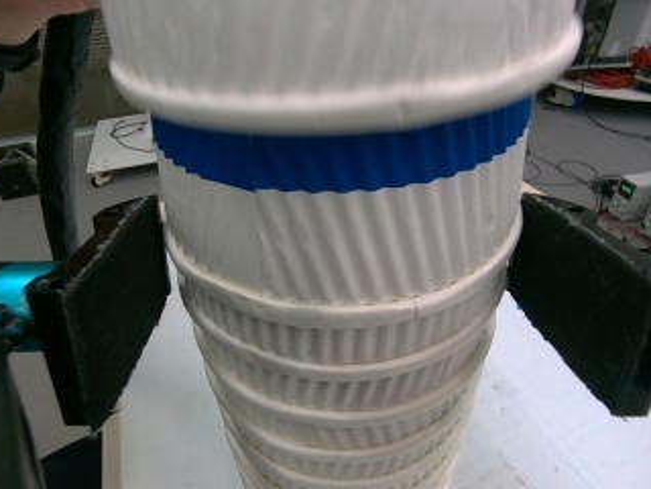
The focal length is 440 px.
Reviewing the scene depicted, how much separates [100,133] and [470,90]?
272.4 cm

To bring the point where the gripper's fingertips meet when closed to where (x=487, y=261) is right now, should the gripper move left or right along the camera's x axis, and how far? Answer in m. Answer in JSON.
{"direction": "right", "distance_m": 0.023}

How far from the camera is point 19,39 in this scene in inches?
6.66

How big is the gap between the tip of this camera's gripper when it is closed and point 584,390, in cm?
34.5

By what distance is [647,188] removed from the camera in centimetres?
171.0

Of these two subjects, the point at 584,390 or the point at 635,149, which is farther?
the point at 635,149

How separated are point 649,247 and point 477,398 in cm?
169.0

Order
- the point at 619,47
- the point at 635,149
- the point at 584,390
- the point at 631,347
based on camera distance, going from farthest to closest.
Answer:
1. the point at 619,47
2. the point at 635,149
3. the point at 584,390
4. the point at 631,347

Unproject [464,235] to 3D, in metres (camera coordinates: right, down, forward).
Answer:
(0.020, -0.001, 0.066)

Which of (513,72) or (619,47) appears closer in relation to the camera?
(513,72)

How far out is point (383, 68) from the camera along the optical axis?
54 mm

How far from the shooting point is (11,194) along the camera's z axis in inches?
80.36

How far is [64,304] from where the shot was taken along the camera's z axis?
0.07 m

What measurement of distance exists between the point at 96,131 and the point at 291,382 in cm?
273.3

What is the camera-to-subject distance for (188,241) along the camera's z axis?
7.1cm

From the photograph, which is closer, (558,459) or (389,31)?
(389,31)

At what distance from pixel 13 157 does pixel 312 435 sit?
249.4 cm

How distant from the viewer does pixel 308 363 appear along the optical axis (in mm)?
73

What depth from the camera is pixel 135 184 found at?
203.1 cm

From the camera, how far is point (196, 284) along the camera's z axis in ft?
0.24

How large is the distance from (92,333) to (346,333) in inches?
1.66

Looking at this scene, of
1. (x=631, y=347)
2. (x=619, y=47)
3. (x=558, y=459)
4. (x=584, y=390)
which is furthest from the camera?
(x=619, y=47)

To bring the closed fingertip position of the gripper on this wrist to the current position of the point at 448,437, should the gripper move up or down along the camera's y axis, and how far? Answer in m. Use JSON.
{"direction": "down", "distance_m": 0.038}

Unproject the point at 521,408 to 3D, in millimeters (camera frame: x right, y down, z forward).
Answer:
(153, 128, 353)

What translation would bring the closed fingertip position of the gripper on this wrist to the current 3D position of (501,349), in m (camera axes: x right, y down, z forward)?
(0.153, 0.087, 0.288)

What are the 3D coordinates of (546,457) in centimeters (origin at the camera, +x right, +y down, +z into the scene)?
(15.7, 15.1, 32.1)
